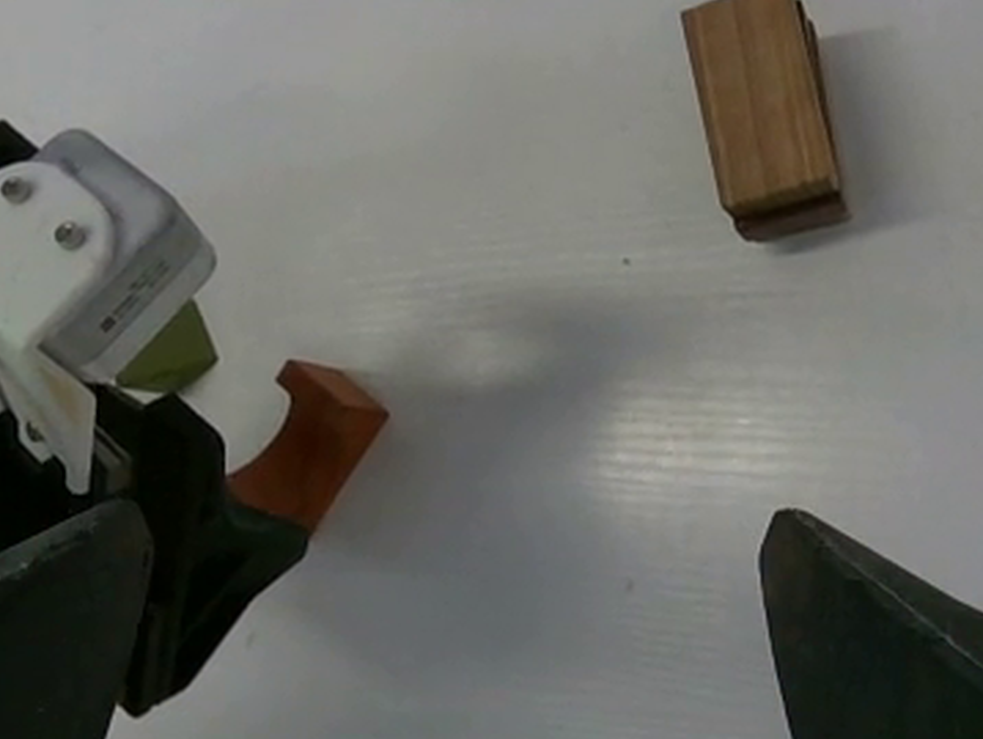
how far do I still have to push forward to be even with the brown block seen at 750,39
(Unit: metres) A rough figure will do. 0.18 metres
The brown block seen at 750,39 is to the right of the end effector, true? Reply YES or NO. YES
